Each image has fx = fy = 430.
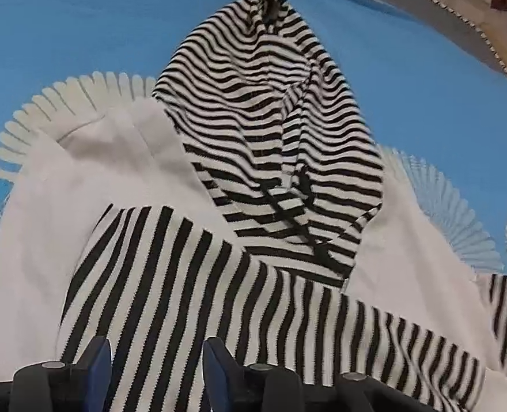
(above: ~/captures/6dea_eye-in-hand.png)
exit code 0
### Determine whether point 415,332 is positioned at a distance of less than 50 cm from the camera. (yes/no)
Yes.

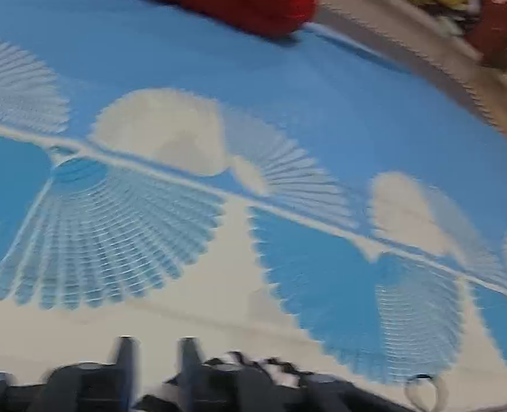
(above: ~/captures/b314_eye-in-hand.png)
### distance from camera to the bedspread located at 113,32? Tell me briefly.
49.6 cm.

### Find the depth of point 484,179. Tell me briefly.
The depth is 72.2 cm.

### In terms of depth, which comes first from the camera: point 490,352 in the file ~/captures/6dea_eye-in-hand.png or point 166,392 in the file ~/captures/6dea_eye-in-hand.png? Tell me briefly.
The nearer one is point 166,392 in the file ~/captures/6dea_eye-in-hand.png.

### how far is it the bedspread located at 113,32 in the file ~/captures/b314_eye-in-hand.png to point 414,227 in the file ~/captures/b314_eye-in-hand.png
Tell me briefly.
About 43.2 cm.

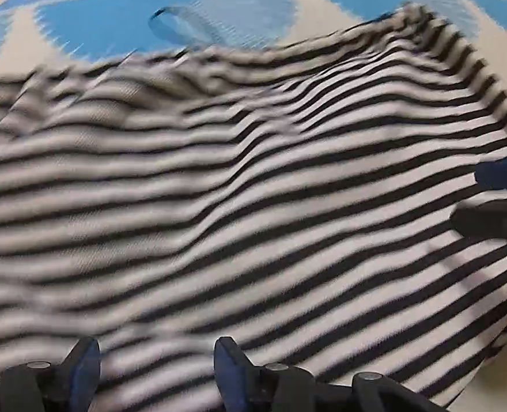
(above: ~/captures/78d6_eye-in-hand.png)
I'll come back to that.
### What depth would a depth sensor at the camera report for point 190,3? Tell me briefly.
Maybe 38.0 cm.

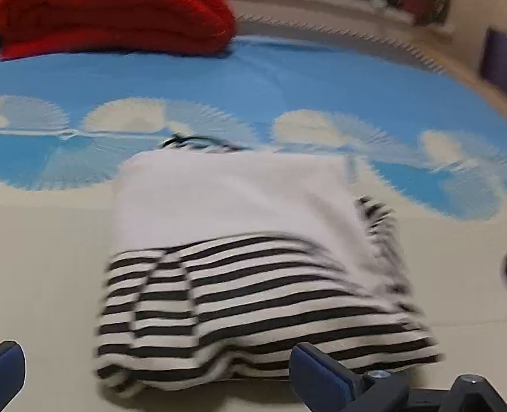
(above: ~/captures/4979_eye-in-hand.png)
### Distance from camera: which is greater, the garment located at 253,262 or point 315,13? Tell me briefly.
Point 315,13 is the farther one.

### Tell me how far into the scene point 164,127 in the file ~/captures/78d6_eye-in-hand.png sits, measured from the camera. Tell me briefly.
Maybe 23.6 cm.

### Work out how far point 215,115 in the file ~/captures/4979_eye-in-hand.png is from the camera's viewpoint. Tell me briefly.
Approximately 73.2 cm.

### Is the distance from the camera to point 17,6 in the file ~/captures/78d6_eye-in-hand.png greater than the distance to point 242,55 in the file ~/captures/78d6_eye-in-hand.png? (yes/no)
Yes.

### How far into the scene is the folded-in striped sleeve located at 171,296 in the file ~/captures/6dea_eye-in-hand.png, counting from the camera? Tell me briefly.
It's 28.4 cm away.

